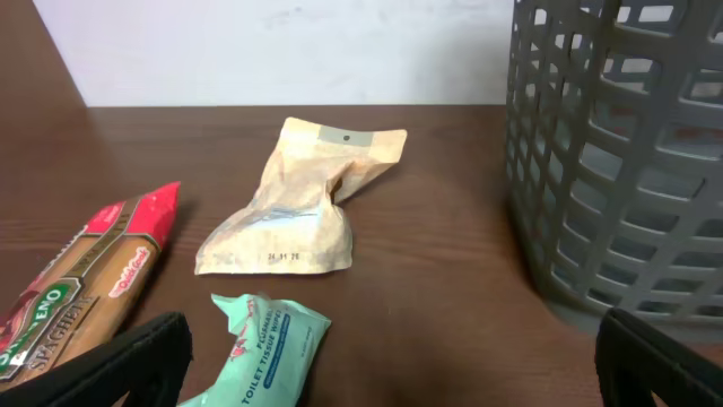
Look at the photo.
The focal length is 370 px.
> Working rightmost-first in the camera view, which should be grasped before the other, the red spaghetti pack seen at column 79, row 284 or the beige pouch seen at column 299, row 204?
The beige pouch
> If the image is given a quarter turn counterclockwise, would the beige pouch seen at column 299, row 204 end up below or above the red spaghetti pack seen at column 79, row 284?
Above
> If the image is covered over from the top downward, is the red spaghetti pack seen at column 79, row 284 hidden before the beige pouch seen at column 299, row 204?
No
